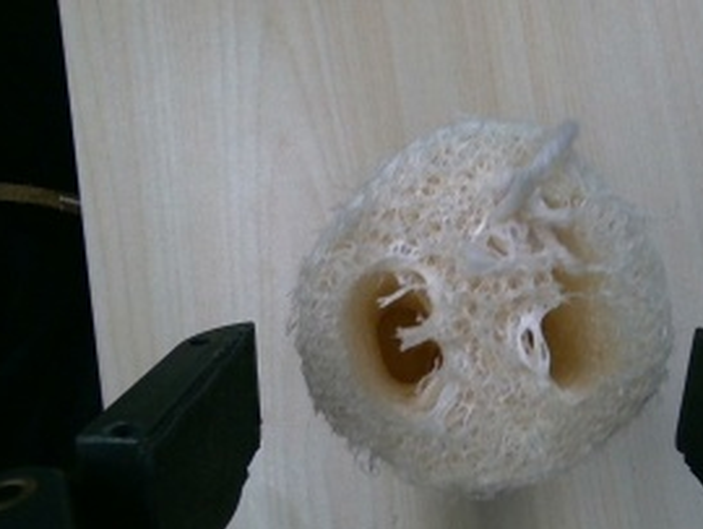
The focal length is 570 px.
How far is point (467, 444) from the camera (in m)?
0.092
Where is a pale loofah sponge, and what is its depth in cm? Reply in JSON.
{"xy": [480, 319], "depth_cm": 9.1}
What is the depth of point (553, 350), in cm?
9.5
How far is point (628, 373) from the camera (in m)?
0.091
